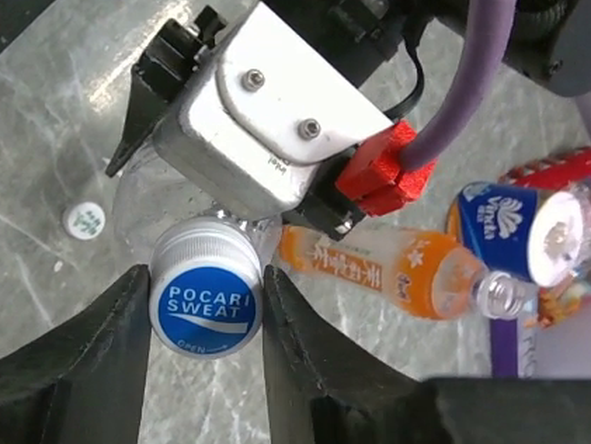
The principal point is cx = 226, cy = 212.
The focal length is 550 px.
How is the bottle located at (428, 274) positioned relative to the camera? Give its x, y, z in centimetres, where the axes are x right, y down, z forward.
(13.9, 4.3, 37.6)
